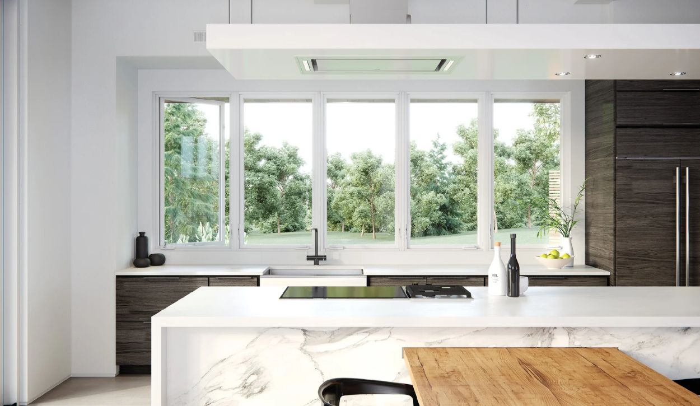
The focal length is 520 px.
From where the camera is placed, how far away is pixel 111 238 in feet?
13.8

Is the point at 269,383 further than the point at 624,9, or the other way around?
the point at 624,9

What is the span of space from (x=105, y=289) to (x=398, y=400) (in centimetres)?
279

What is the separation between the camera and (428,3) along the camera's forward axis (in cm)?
431

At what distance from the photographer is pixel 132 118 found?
4.52 metres

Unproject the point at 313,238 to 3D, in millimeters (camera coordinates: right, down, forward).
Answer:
(-328, 320, 4738)

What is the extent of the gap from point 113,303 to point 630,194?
418cm

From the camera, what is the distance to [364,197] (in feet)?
15.6

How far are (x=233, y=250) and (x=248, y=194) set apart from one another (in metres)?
0.53

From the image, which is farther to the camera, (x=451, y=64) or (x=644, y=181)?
(x=644, y=181)

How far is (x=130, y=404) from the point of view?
11.8ft

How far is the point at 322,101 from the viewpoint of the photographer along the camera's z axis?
4.73 metres

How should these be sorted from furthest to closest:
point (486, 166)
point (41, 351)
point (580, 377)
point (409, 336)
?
1. point (486, 166)
2. point (41, 351)
3. point (409, 336)
4. point (580, 377)

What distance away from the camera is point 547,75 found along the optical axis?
2984mm

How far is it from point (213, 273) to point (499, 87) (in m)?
2.94

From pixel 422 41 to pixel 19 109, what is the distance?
2.80 meters

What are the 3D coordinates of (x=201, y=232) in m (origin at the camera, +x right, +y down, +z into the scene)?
(-1.35, 0.27, 4.77)

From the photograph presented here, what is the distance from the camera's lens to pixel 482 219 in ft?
15.5

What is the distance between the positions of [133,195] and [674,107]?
4.52 m

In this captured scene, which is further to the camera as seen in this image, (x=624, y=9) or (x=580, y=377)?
(x=624, y=9)

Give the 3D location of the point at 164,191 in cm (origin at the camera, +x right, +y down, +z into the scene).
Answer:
(-169, -11, 475)

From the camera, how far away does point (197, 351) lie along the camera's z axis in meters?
2.41

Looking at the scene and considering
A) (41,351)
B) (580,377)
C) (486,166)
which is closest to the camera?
(580,377)
